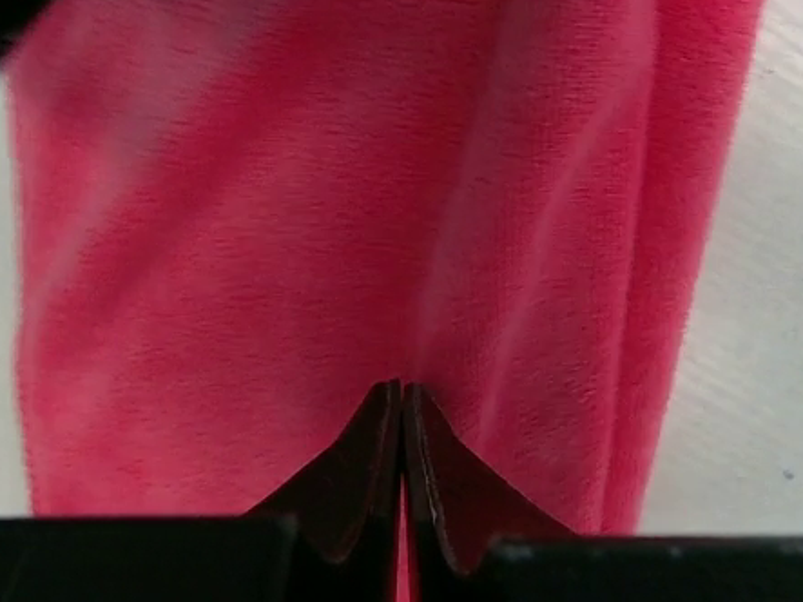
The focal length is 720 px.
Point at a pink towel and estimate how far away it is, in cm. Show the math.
Position in the image: (383, 122)
Edges: (18, 178), (712, 200)
Apparent size = √((712 − 18)² + (200 − 178)²) = 694 px
Actual size ≈ 15.5 cm
Distance = focal length × actual size / apparent size = 720 × 15.5 / 694 = 16.1 cm
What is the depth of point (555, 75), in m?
0.130
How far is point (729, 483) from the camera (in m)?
0.170
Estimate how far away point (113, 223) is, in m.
0.162
